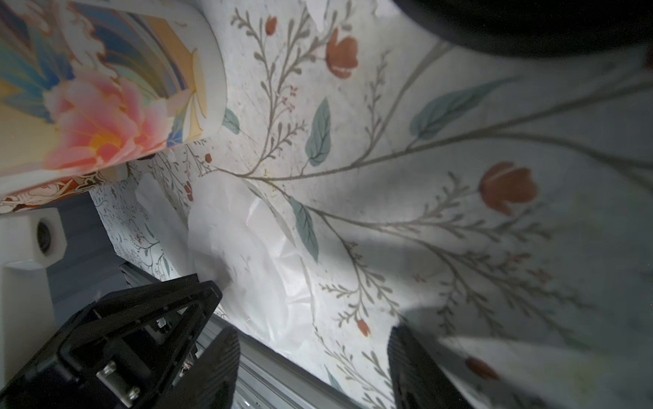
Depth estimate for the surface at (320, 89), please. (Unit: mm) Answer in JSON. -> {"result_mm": 88}
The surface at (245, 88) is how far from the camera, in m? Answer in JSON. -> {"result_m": 0.110}
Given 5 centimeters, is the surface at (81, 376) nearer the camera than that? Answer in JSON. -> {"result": false}
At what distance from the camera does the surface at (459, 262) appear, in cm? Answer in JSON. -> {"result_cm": 7.8}
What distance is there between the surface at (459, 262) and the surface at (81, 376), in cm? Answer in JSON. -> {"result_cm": 17.7}
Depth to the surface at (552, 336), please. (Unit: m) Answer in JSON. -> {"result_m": 0.070}
